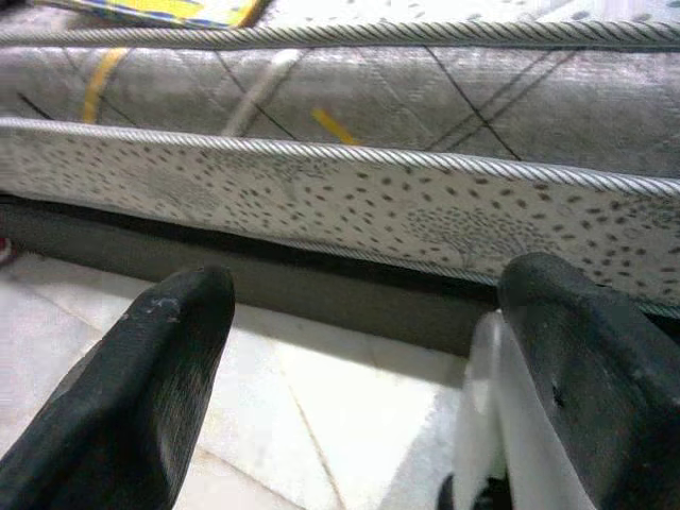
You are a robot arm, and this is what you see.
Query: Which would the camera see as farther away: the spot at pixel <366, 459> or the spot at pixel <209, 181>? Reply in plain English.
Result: Of the pair the spot at pixel <366, 459> and the spot at pixel <209, 181>, the one farther out is the spot at pixel <366, 459>.
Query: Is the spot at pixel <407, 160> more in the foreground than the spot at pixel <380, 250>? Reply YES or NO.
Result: YES
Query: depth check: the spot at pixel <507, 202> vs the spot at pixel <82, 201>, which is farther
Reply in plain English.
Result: In this photo, of the spot at pixel <507, 202> and the spot at pixel <82, 201>, the more distant one is the spot at pixel <82, 201>.
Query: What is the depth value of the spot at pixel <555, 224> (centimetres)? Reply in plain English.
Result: Judging by eye, the spot at pixel <555, 224> is 27.6 centimetres from the camera.
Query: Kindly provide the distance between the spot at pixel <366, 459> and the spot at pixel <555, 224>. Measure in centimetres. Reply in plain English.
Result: Taking depth into account, the spot at pixel <366, 459> and the spot at pixel <555, 224> are 38.2 centimetres apart.
